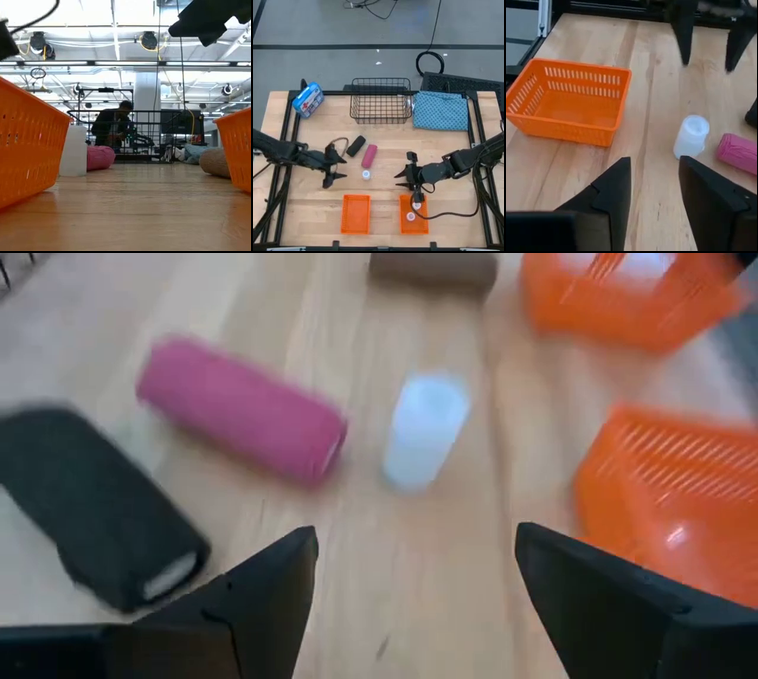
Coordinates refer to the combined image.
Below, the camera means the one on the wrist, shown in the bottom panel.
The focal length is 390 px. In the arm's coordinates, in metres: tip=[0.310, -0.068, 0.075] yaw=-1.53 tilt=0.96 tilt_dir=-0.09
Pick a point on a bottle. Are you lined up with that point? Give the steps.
Bottle: at (424, 428)
Where the gripper would land, going straight down: (367, 615)
Error right in the image: about 0.015 m
Error up in the image: about 0.069 m
Image right, in the arm's axes = (cos(yaw), sin(yaw)) = (cos(-1.53), sin(-1.53)) = (0.041, -0.999)
Image up, in the arm's axes = (-sin(yaw), cos(yaw)) = (0.999, 0.041)
Move = error right * image right + error up * image up = 0.015 * (0.041, -0.999) + 0.069 * (0.999, 0.041) = (0.070, -0.012) m
New position = tip + move = (0.310, -0.068) + (0.070, -0.012) = (0.380, -0.080) m
Distance to move = sqrt(0.070^2 + (-0.012)^2) = 0.071 m
Lined up (within 0.02 m)? 0.071 >= 0.02, so no
